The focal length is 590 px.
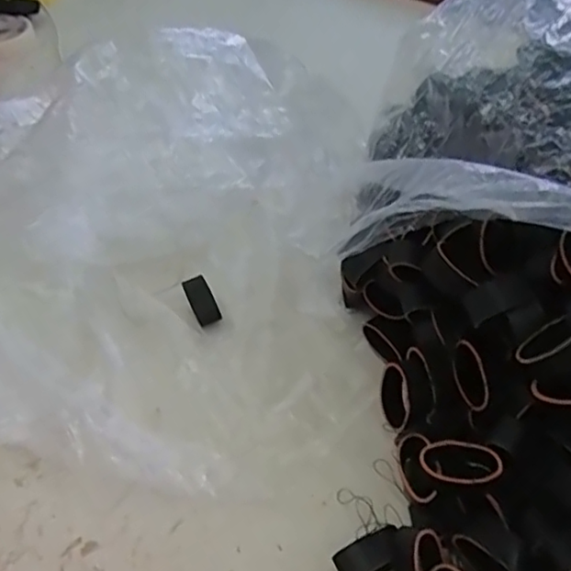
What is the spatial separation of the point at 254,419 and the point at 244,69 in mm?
222

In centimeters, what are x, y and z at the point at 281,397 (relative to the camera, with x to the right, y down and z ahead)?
(-0.3, 7.4, 39.3)

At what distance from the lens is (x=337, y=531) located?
0.343 metres

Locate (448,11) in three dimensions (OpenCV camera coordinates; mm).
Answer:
(125, -211, 458)

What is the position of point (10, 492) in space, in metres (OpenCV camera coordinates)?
(-0.171, 0.128, 0.369)

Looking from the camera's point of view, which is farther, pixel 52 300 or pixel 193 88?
pixel 52 300

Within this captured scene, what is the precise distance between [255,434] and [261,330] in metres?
0.083

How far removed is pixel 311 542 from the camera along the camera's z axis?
0.341 m

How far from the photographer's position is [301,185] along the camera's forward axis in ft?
1.608

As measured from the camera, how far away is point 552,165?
0.301m

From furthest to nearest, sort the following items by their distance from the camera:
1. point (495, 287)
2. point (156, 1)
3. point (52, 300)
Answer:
point (156, 1), point (52, 300), point (495, 287)

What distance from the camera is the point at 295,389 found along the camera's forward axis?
399 mm

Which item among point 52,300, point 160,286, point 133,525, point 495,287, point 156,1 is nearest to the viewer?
point 495,287

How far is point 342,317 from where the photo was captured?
1.457 feet

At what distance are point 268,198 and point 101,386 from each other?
0.208 m

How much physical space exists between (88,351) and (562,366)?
0.966 feet

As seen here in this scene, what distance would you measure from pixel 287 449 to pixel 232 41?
0.263 metres

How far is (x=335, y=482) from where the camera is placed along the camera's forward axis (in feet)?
1.186

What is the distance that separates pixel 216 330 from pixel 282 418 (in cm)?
9.0

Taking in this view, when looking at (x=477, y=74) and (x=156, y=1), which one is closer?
(x=477, y=74)

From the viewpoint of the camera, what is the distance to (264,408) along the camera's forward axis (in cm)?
38.8

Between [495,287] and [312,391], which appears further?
[312,391]

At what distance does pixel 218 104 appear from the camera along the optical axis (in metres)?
0.370
